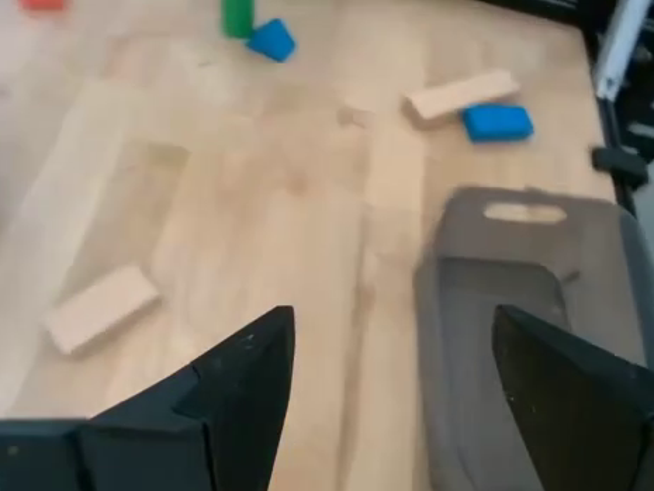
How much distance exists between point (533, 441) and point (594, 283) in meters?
0.309

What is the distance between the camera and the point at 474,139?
40.6 centimetres

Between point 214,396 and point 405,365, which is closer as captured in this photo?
point 214,396

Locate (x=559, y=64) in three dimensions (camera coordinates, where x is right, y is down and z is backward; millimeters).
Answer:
(252, -197, -484)

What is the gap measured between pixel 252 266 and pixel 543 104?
33.7 centimetres

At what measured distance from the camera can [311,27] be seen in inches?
17.57

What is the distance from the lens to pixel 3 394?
0.859 feet

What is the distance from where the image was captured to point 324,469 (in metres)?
0.267

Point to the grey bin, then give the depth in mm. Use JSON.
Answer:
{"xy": [471, 348], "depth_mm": 316}

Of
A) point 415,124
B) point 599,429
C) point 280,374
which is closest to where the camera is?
point 599,429

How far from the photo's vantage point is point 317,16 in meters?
0.455

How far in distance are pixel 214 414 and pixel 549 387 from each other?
5.7 centimetres

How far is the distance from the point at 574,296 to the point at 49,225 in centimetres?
38.4

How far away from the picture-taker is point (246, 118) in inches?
14.99

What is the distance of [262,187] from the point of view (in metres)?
0.352

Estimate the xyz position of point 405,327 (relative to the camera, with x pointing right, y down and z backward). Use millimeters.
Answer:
(56, 57, -317)

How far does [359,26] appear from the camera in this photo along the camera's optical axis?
0.458 m

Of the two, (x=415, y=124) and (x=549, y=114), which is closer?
(x=415, y=124)

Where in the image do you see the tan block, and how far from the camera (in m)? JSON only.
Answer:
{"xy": [101, 308], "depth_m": 0.278}
